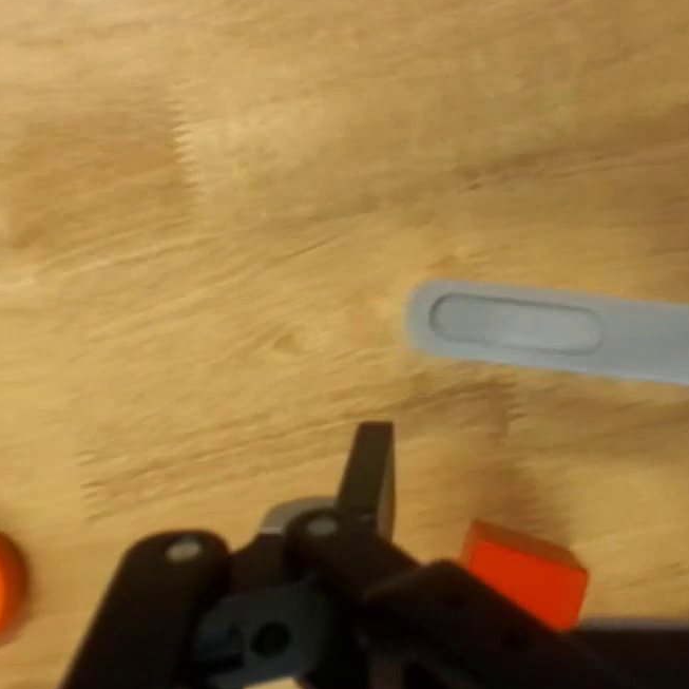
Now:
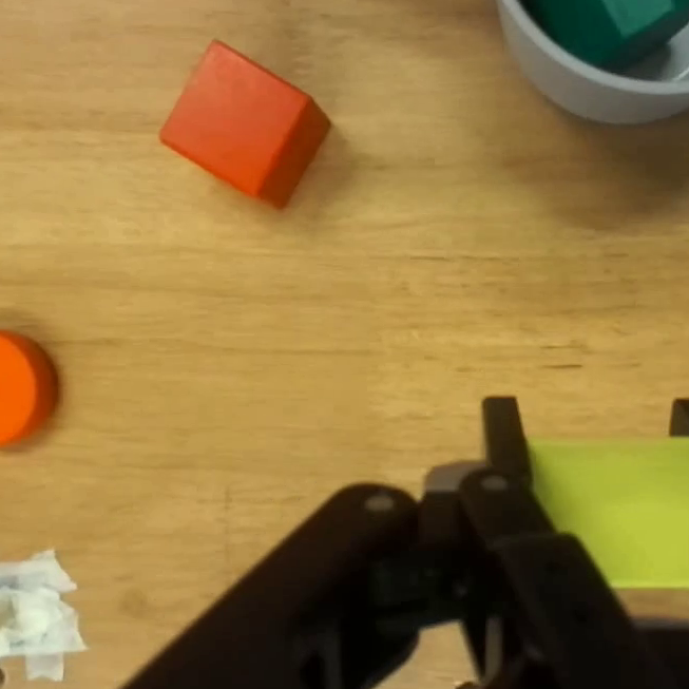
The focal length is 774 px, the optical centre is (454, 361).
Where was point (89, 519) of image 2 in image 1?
out of view
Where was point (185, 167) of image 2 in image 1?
hidden
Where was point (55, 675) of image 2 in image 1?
out of view
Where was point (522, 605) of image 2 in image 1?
on the gripper
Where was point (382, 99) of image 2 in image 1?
[615, 517]
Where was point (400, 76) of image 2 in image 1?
[628, 491]
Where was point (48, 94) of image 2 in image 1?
hidden
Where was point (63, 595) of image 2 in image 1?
out of view
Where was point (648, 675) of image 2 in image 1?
on the gripper
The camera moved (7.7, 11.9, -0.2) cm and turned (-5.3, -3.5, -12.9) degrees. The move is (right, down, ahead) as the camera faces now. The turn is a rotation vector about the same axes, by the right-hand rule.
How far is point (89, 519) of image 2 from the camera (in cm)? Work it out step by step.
Same point in image 1: out of view, so can't triangulate
Depth ~ 25.5 cm
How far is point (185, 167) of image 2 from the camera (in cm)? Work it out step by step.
Same point in image 1: hidden, so can't triangulate
Depth ~ 24.5 cm
